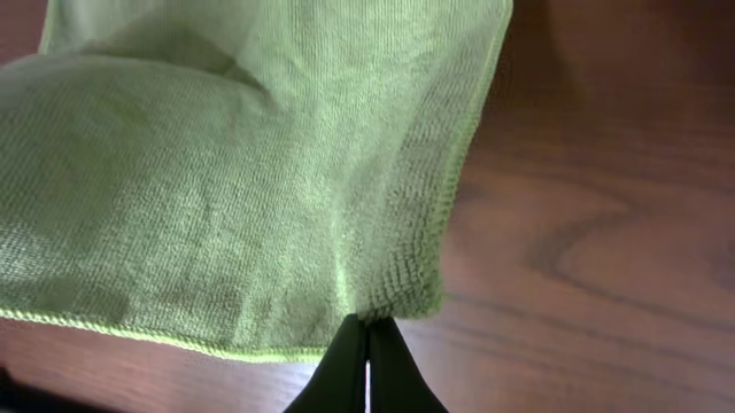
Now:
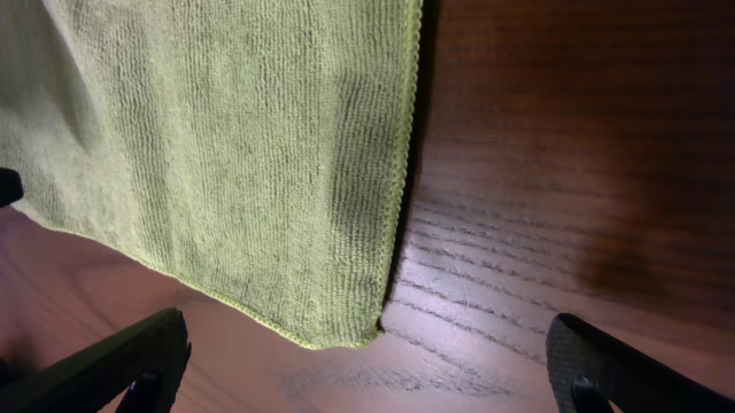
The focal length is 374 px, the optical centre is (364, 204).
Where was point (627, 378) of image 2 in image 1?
on the gripper
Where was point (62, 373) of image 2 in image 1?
on the gripper
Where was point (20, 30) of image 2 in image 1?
out of view
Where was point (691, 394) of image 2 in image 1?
on the gripper
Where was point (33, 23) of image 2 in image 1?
out of view
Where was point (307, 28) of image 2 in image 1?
out of view
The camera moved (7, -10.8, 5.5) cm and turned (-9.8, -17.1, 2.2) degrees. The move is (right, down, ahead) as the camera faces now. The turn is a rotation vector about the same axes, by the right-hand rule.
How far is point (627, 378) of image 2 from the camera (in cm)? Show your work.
In image 1: it moves with the camera, so can't triangulate
Depth by eye ≈ 6.7 cm
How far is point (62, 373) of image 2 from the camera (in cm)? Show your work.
In image 1: it moves with the camera, so can't triangulate
Depth by eye ≈ 6.2 cm
